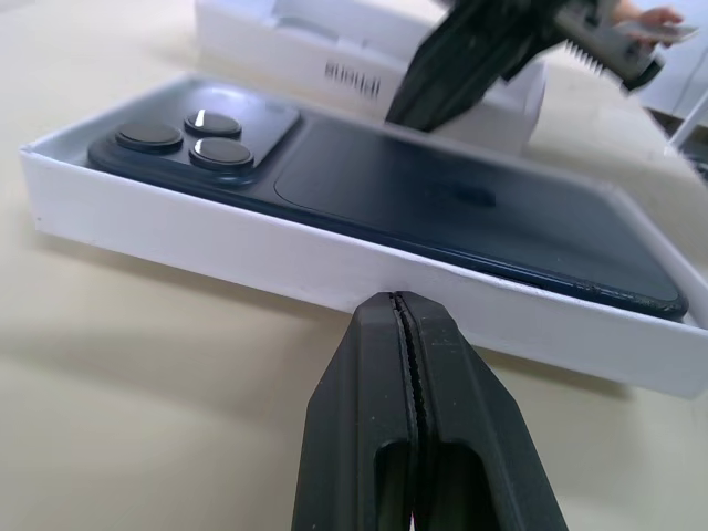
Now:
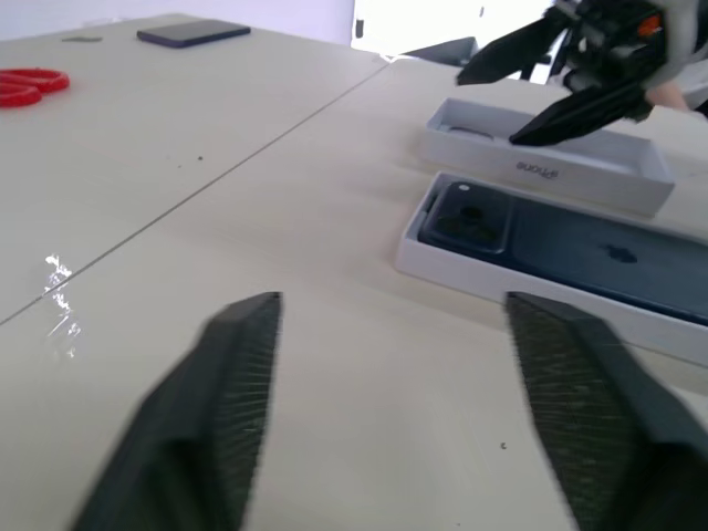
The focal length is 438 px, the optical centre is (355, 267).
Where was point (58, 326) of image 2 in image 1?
out of view
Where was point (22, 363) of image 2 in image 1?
out of view
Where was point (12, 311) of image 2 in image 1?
out of view
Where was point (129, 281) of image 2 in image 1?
out of view
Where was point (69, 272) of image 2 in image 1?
out of view
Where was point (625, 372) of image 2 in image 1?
on the gripper
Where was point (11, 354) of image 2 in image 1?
out of view
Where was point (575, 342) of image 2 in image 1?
on the gripper
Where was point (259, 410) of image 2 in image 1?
on the gripper
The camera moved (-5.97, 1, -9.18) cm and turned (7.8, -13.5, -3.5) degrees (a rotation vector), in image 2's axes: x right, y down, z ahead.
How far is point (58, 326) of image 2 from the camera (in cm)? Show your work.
Match in image 1: out of view, so can't triangulate
Depth by eye: about 17.7 cm
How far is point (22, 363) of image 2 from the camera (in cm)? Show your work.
Match in image 1: out of view, so can't triangulate
Depth by eye: about 16.1 cm
